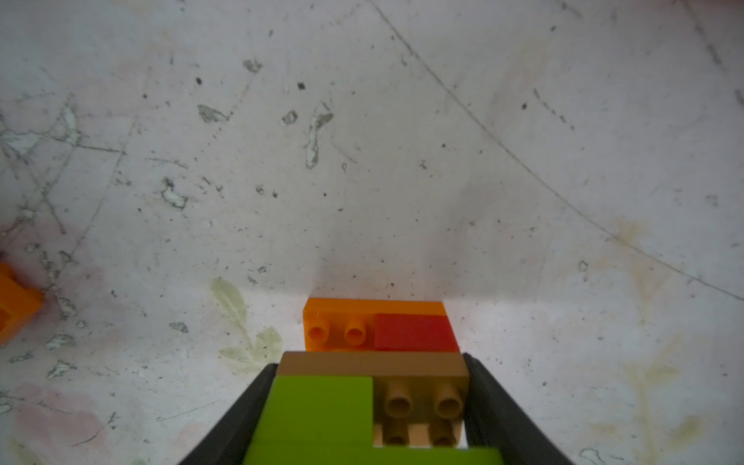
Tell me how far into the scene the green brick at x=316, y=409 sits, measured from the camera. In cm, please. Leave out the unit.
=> 7.4
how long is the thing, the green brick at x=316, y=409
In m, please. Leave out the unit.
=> 0.031
